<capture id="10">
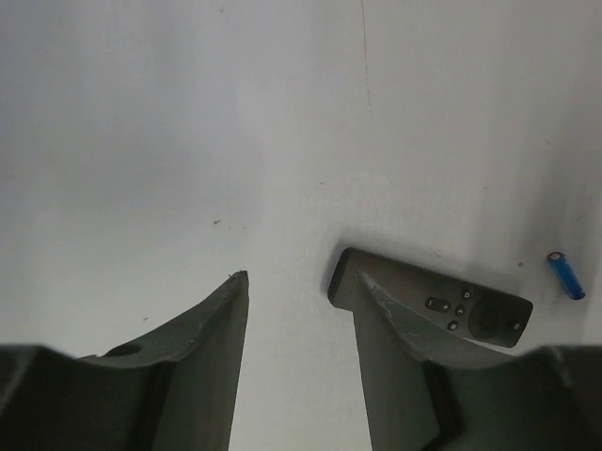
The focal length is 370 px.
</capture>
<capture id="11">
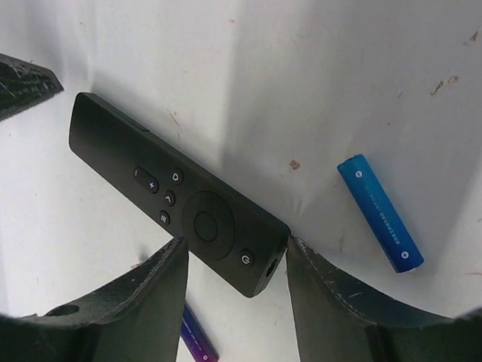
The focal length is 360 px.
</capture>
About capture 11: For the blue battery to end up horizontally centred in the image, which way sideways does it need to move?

left

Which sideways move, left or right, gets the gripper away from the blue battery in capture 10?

left

